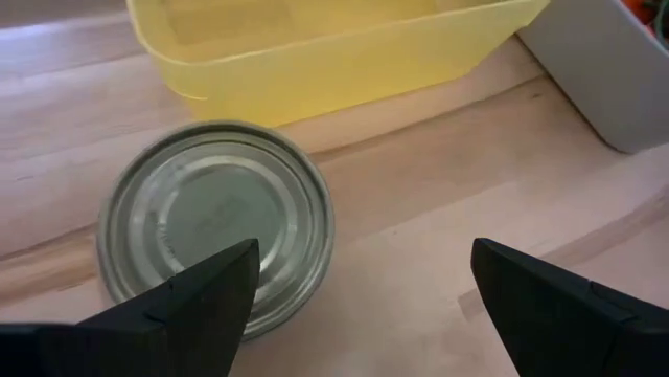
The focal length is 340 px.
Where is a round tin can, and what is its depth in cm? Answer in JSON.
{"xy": [217, 222], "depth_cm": 11.6}
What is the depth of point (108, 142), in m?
0.162
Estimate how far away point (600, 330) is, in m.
0.062
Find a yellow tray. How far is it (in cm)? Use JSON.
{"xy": [313, 47], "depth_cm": 12.0}
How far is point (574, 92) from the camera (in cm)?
21.3
